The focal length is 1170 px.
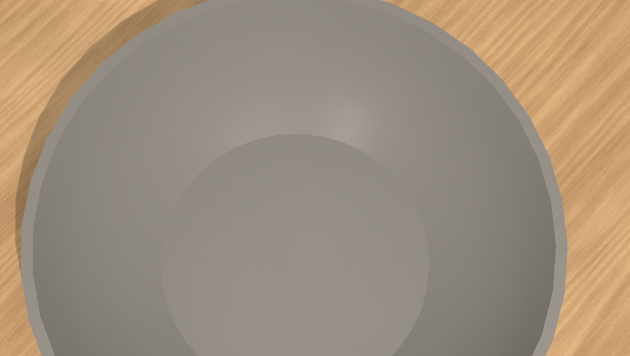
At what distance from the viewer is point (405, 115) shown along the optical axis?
32.9 centimetres

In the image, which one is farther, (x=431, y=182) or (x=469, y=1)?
(x=469, y=1)

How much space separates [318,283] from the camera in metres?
0.33

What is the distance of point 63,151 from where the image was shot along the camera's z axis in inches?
12.04

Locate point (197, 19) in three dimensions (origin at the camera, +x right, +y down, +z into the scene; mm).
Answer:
(-31, -43, 315)

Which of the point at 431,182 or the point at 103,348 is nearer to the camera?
the point at 103,348

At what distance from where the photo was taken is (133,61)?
31.2cm

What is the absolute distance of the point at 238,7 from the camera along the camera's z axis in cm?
31.6

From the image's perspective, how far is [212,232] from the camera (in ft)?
1.08

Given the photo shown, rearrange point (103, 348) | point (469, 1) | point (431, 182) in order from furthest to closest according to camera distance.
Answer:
point (469, 1) → point (431, 182) → point (103, 348)

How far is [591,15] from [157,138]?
0.14 metres

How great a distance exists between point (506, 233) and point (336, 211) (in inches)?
1.91

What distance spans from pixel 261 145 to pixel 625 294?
0.11m

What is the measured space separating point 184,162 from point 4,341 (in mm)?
70

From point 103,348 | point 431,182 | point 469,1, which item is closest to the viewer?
point 103,348

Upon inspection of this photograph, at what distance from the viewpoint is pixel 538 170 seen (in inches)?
11.98

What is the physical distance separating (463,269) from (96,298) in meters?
0.10

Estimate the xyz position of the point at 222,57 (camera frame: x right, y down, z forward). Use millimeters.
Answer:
(-26, -33, 325)

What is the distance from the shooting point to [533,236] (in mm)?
306

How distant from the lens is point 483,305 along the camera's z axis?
31.3cm

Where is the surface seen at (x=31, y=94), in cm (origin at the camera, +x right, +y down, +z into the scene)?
(-8.3, -2.4, 34.4)

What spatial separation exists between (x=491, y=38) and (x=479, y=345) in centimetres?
9.7

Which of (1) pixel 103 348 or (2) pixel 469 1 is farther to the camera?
(2) pixel 469 1
